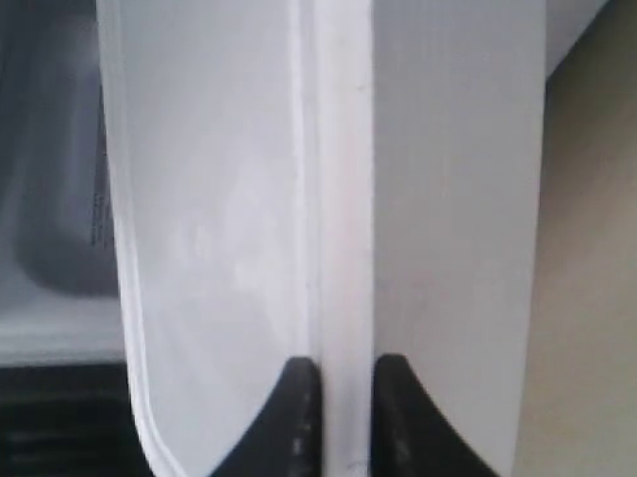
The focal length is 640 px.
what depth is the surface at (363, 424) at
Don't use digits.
Eleven centimetres.
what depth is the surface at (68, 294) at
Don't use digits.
Thirty-three centimetres.
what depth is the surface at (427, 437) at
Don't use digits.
Nine centimetres.
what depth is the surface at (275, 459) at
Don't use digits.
Eight centimetres.
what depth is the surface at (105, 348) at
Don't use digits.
Thirty-one centimetres.
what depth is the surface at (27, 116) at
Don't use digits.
Thirty-eight centimetres.
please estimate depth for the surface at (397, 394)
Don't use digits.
Ten centimetres.
